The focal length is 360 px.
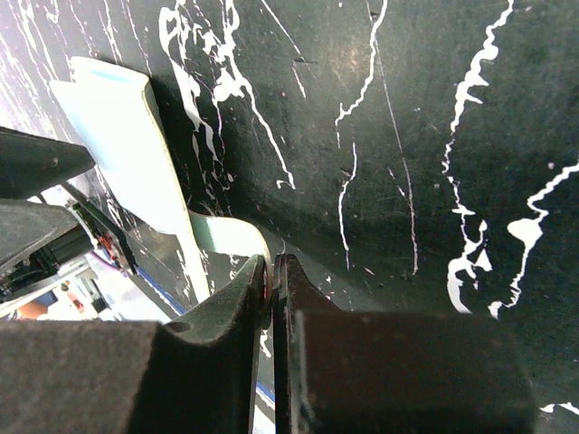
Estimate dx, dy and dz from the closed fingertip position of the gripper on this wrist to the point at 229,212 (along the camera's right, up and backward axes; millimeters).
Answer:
(-24, 21, -39)

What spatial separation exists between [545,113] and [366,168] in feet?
0.159

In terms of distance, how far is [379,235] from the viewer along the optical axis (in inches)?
4.75

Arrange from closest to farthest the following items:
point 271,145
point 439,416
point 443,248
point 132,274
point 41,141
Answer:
point 439,416 < point 443,248 < point 271,145 < point 41,141 < point 132,274

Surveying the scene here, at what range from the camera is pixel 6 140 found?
0.218m

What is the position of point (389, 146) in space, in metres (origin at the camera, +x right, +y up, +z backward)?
(0.028, 0.021, -0.101)

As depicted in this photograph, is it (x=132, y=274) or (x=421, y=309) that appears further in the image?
(x=132, y=274)

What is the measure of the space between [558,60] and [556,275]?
0.050 m

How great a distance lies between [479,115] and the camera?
80 millimetres

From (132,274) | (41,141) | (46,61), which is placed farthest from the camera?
(132,274)

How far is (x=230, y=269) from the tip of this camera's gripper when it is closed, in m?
0.084

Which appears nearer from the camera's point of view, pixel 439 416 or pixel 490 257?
pixel 439 416

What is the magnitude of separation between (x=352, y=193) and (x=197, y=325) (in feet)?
0.226

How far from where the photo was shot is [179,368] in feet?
0.132

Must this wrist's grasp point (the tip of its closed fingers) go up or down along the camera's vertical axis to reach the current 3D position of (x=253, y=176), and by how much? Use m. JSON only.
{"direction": "up", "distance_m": 0.036}

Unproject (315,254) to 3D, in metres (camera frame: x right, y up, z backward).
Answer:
(0.011, -0.015, -0.153)

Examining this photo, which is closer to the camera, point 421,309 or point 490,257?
point 490,257

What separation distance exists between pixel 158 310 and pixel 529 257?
0.452 m

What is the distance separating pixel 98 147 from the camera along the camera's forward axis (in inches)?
9.41

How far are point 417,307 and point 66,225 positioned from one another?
0.177m

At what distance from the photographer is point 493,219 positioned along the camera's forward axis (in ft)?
0.295

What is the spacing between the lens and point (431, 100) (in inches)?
3.40

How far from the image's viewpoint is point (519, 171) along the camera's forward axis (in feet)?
0.263

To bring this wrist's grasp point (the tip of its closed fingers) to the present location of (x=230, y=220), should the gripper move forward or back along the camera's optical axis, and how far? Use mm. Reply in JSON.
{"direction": "forward", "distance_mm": 36}

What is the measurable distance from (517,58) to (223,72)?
0.100m

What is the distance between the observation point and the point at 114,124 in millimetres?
212

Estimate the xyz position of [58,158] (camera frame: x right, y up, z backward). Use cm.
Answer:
(-15.3, 4.1, -23.3)
